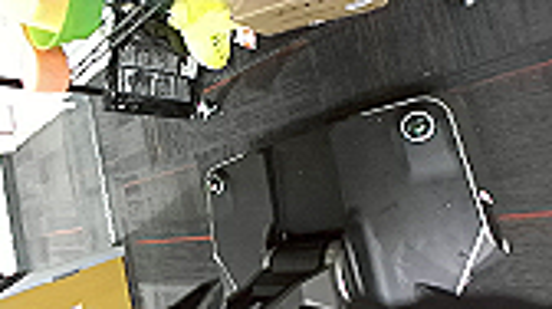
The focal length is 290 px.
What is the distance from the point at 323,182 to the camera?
668 mm

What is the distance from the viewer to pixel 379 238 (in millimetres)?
554

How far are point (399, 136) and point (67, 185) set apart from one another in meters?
2.287

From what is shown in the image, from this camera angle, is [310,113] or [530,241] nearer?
[530,241]

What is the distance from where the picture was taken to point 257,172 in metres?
0.747

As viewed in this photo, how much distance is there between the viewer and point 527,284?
66.9 centimetres

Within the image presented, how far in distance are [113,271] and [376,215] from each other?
62.38 inches

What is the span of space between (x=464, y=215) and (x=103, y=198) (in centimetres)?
188.1

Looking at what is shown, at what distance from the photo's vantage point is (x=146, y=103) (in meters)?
0.874

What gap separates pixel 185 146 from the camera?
4.276 ft

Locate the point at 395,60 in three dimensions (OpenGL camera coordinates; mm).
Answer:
(351, 264, -786)

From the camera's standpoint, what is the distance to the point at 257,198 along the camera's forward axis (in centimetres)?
74.2

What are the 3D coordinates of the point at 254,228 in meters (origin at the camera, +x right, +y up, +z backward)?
(-0.035, -0.185, -0.744)

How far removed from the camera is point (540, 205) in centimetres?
64.4

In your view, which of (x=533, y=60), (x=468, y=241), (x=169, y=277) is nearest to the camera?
(x=468, y=241)

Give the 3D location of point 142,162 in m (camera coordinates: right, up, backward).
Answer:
(-0.658, -0.030, -1.508)

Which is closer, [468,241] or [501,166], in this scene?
[468,241]

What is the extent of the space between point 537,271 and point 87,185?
218.9cm

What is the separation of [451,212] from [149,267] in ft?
4.997

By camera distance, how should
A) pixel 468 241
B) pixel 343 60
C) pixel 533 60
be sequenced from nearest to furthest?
pixel 468 241 < pixel 533 60 < pixel 343 60

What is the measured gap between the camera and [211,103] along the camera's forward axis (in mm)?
1145

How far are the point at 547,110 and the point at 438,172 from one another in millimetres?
360

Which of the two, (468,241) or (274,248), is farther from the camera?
(274,248)
